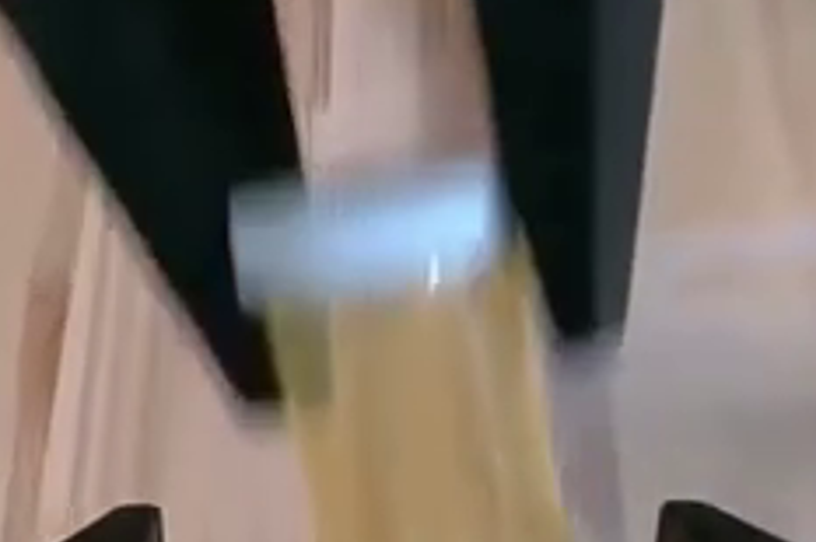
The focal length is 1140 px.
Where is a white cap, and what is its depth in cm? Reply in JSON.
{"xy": [376, 236], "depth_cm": 9.5}
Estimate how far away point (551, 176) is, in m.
0.10
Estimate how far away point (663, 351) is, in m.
0.34
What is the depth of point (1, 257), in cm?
39.6
